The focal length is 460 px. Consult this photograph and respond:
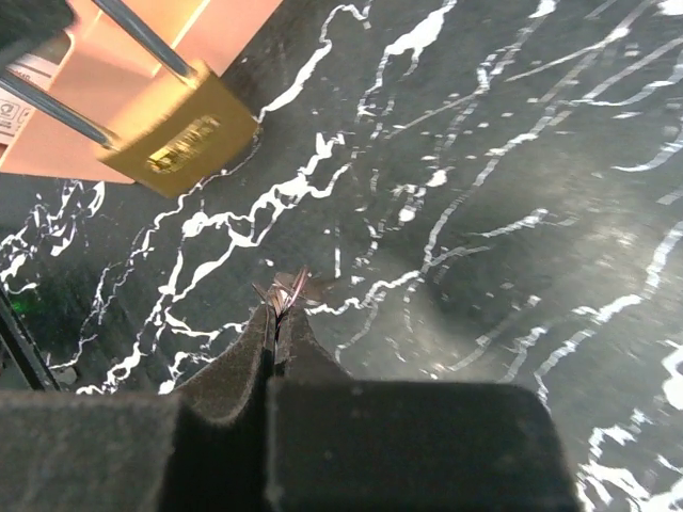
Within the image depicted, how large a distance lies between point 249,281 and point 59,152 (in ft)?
0.40

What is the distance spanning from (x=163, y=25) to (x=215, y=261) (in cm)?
13.2

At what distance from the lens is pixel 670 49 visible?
18.8cm

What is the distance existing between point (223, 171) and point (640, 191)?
0.20 metres

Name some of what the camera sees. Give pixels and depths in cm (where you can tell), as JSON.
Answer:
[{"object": "padlock", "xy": [177, 133], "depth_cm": 18.3}, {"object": "key", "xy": [284, 289]}]

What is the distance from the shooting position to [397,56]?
22.8 centimetres

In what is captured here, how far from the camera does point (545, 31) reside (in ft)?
0.67

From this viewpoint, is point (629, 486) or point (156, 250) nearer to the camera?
point (629, 486)

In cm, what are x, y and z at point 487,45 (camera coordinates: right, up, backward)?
(6.5, 9.4, -21.2)

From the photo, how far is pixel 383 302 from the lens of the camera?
0.24m

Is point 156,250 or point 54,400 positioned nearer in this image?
point 54,400

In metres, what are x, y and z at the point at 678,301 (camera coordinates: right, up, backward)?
(0.133, -0.018, -0.192)

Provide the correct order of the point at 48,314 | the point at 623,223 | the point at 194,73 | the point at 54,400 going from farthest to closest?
the point at 48,314, the point at 623,223, the point at 194,73, the point at 54,400

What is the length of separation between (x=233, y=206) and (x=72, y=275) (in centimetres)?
15.4

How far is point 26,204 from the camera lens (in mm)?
341

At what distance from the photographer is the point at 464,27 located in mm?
215

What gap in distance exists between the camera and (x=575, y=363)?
207 mm

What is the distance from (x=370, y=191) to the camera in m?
0.24
